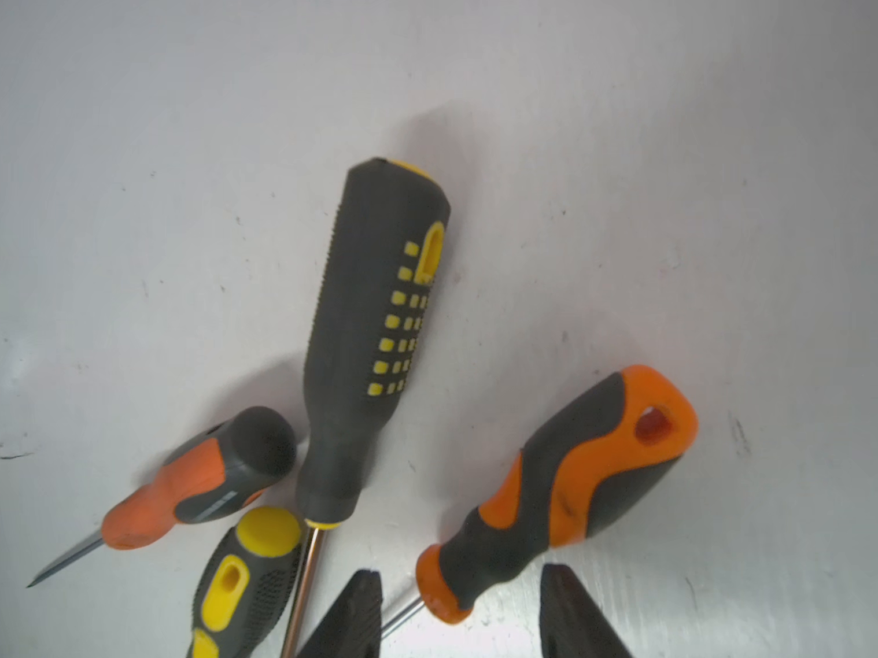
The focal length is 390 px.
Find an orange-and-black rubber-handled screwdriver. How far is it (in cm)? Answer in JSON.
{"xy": [610, 443], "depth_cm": 8.3}
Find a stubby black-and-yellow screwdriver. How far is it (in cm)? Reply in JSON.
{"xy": [394, 210], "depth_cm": 8.8}
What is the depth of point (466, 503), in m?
0.115
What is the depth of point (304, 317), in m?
0.128
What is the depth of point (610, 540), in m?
0.104
